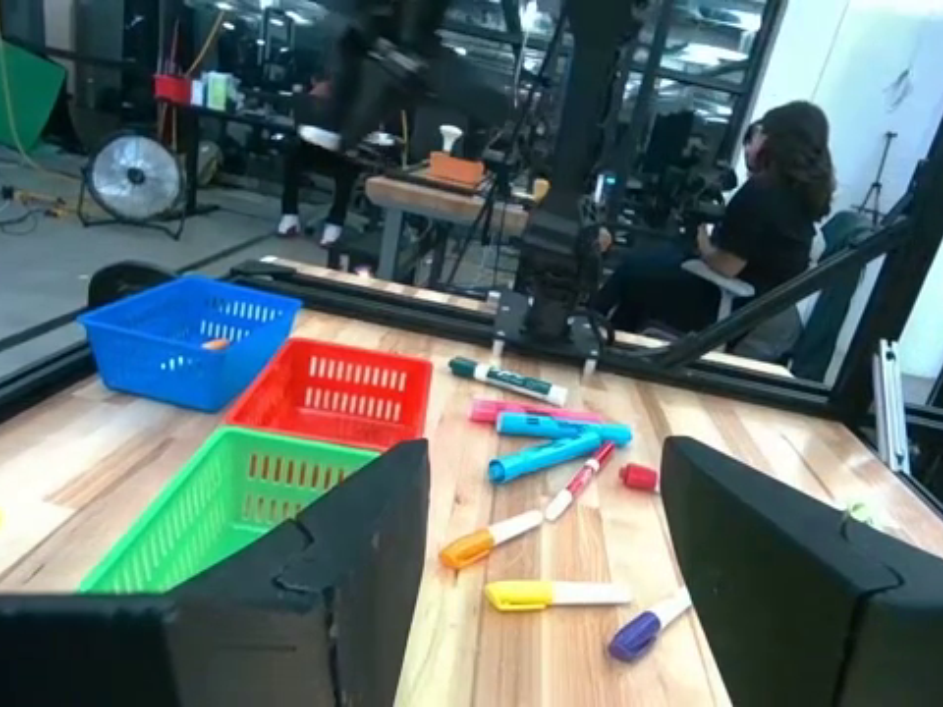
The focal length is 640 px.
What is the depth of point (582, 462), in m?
0.524
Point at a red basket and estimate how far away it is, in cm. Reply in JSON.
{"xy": [334, 393], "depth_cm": 51.0}
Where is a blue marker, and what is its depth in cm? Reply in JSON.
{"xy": [531, 460], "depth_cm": 48.1}
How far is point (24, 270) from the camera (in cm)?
296.5
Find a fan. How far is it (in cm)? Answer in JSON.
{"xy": [132, 173], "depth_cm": 351.1}
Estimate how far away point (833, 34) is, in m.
3.443
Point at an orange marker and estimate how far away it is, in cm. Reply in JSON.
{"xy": [470, 548], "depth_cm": 37.8}
